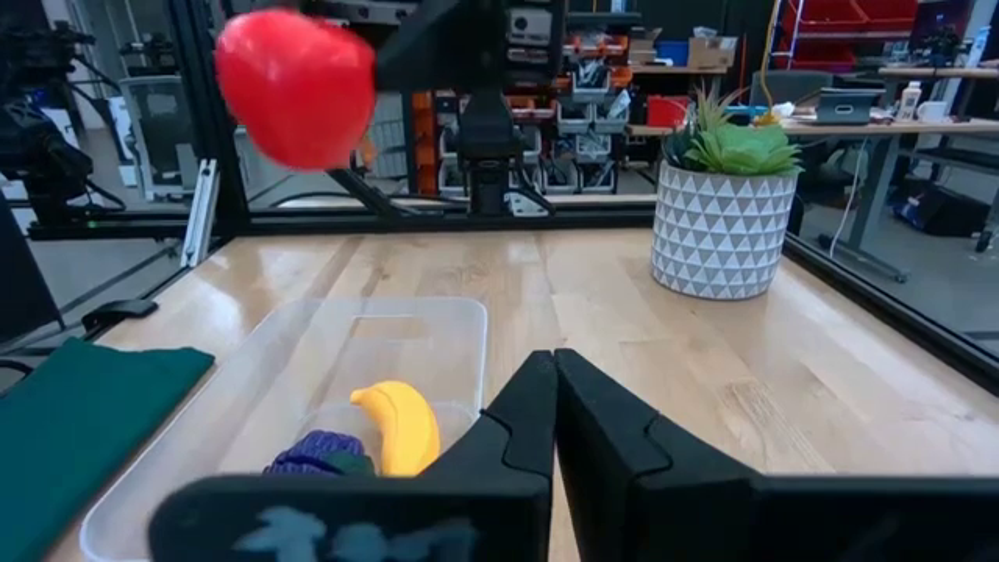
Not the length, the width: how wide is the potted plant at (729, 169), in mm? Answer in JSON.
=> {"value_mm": 121}
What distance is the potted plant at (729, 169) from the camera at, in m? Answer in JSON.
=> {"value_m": 0.460}
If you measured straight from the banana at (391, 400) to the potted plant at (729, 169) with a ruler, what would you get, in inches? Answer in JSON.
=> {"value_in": 14.2}
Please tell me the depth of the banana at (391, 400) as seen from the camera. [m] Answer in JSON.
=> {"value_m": 0.310}
